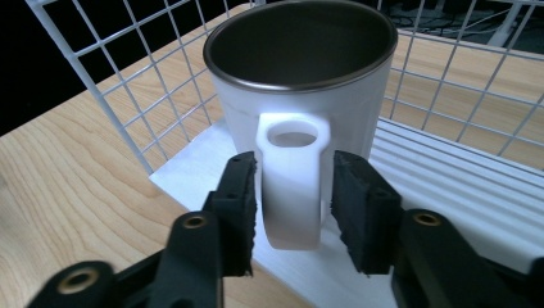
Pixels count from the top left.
<question>Give me the depth of the point at column 36, row 230. Answer in cm. Just the number.</question>
<answer>21.6</answer>
<question>Quick one: depth of the point at column 112, row 150? Answer in cm. Just the number.</question>
<answer>26.8</answer>
<question>What's the 3D distance the point at column 309, row 87 to the point at column 477, row 66? Answer in cm. Just the number.</question>
<answer>30.3</answer>
<question>Range to the point at column 477, row 66? Answer in cm. Just the number.</question>
<answer>29.7</answer>
<question>Quick one: depth of the point at column 36, row 163? Answer in cm. Just the number.</question>
<answer>26.8</answer>
<question>How far away does the point at column 148, row 185 sit from the point where this was shot? Answer in cm. Just the number.</question>
<answer>23.3</answer>
